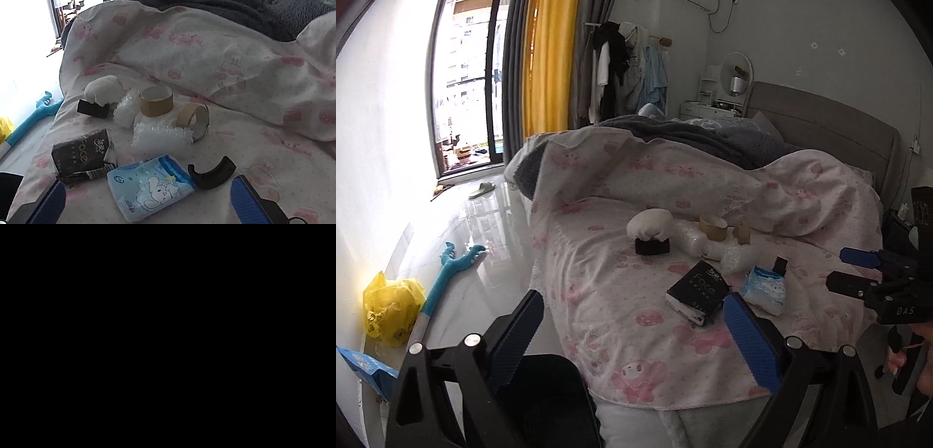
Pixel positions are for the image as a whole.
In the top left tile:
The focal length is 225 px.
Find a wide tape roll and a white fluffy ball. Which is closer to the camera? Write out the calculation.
Wide tape roll: pixel (156, 100), depth ≈ 27.3 cm
White fluffy ball: pixel (104, 89), depth ≈ 31.6 cm
Compare the depths: 27.3 < 31.6
Closer to the camera: wide tape roll
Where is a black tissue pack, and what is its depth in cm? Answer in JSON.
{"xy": [83, 159], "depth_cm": 24.2}
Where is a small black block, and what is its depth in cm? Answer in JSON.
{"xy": [92, 108], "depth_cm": 33.4}
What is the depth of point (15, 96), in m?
1.425
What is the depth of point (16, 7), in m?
1.448
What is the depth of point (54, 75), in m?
1.615
